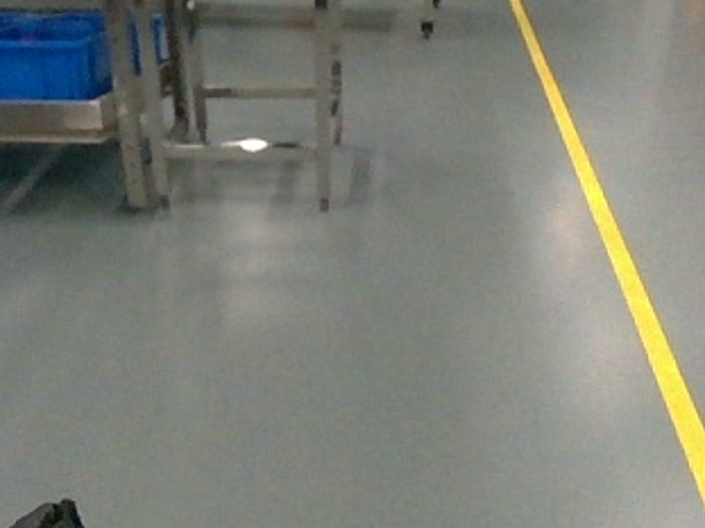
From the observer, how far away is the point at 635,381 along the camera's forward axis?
187.1 centimetres

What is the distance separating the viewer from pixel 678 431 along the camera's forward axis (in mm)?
1720

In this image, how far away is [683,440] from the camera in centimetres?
169.8

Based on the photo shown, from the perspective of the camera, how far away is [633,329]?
2.060 meters

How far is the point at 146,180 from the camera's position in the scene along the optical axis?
8.510ft
